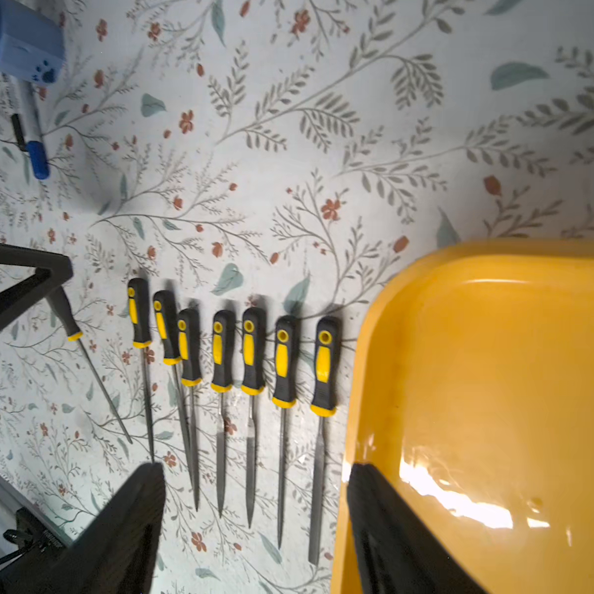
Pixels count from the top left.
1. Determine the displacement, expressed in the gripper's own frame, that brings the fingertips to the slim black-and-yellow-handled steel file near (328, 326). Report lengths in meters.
0.042m right, 0.026m down, 0.118m forward
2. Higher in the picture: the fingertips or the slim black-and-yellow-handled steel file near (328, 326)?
the slim black-and-yellow-handled steel file near (328, 326)
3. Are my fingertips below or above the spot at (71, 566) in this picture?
above
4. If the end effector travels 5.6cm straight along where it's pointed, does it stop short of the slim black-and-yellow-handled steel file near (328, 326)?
yep
